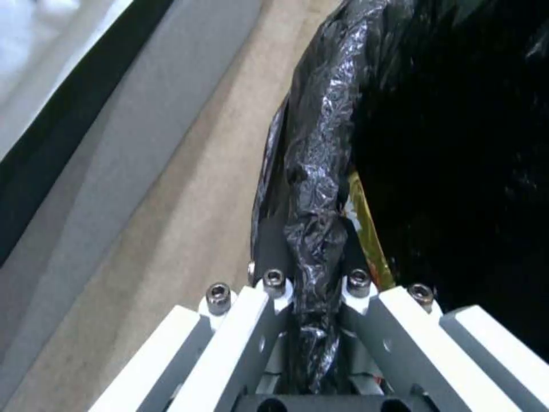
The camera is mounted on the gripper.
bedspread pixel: no bedspread in this image
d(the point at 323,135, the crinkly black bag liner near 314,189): 1.9 cm
